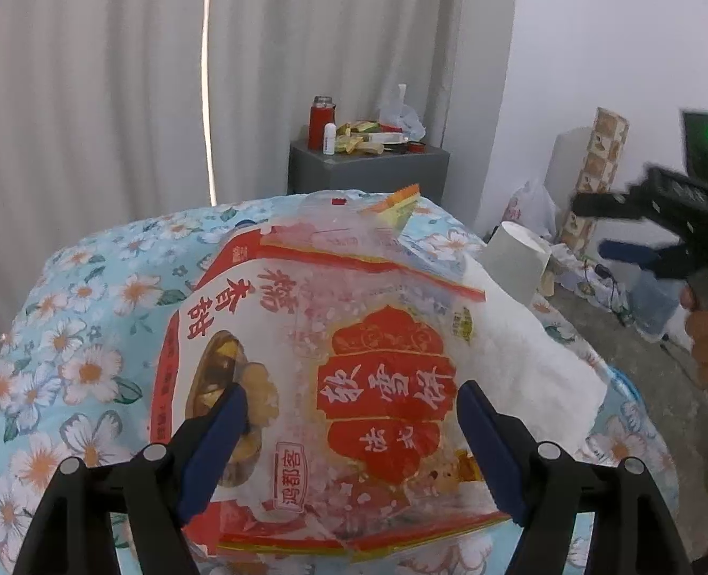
Prompt: depth from camera for the spot at (314, 114)
[A] 98 centimeters
[B] 56 centimeters
[C] 32 centimeters
Response: A

Prompt: Need to know if the spot at (584, 255) is further from the camera than the spot at (261, 315).
[A] No
[B] Yes
Response: B

Prompt: how far behind the spot at (205, 117), depth-wise, is the spot at (414, 87)?
[A] 19 centimeters
[B] 28 centimeters
[C] 65 centimeters
[D] 43 centimeters
Response: D

Prompt: distance the spot at (225, 565) and the spot at (414, 87)
[A] 76 centimeters
[B] 110 centimeters
[C] 53 centimeters
[D] 159 centimeters
Response: D

